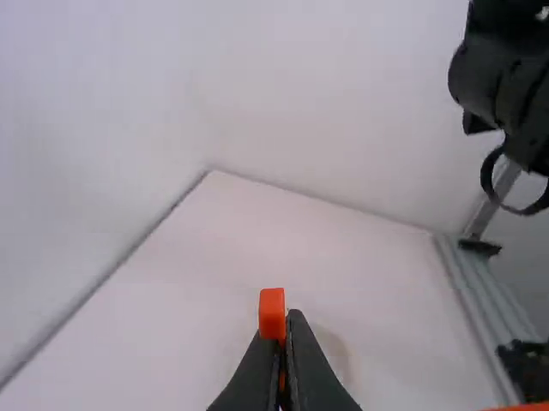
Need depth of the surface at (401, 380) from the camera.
approximately 515mm
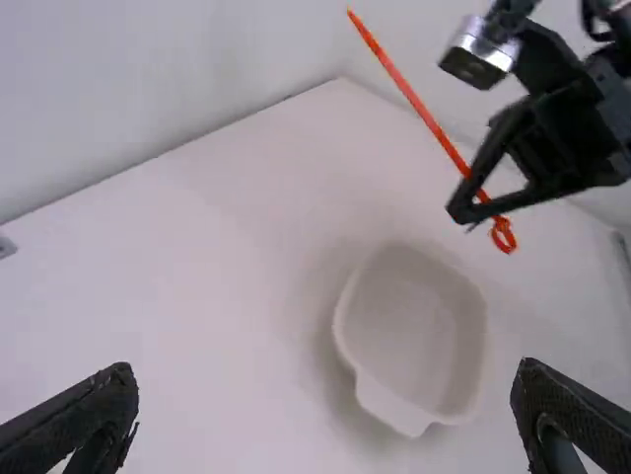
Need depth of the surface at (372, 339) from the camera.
approximately 365mm
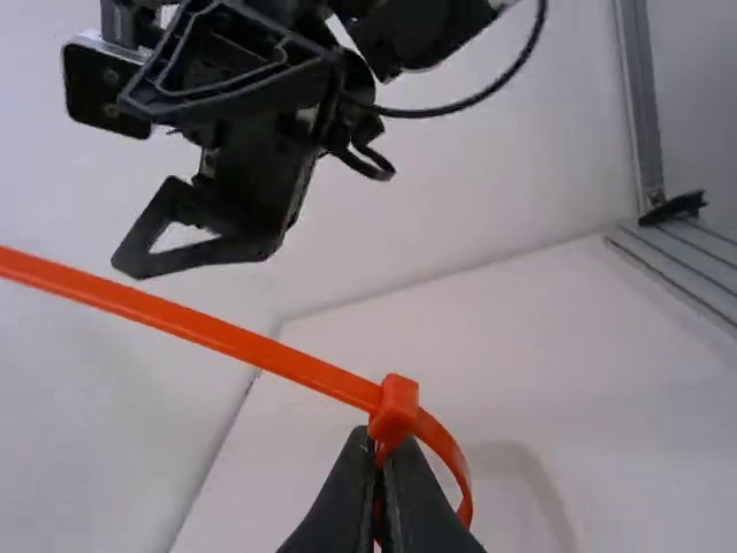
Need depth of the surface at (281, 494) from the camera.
approximately 515mm
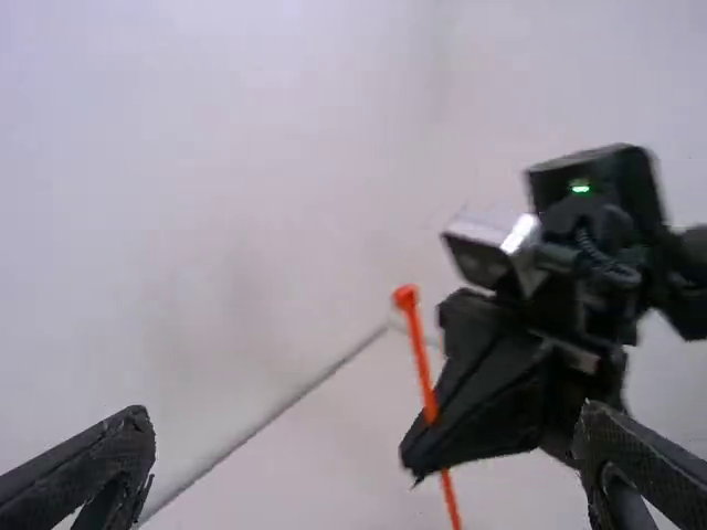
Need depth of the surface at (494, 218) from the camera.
approximately 198mm
